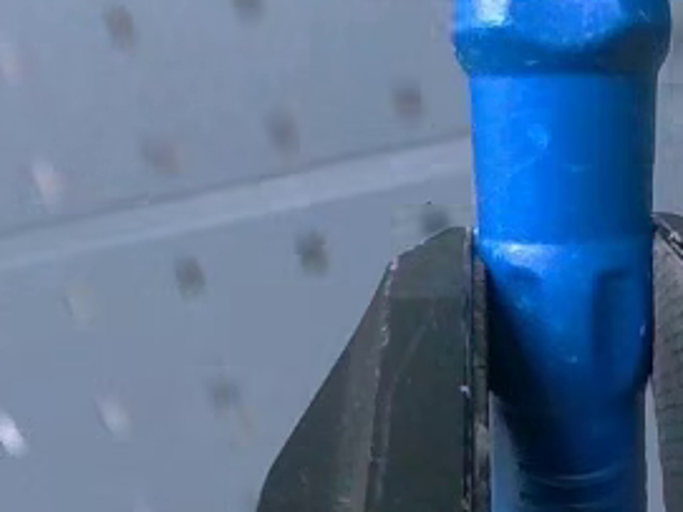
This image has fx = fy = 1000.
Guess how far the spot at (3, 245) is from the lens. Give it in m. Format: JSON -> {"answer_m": 0.21}
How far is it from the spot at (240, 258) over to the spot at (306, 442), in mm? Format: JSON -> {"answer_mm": 131}
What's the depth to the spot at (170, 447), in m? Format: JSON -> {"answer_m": 0.22}
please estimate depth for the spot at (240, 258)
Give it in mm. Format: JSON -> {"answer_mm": 203}
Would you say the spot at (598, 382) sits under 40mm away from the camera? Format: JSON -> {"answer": false}
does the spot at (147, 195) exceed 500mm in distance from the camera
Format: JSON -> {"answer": false}
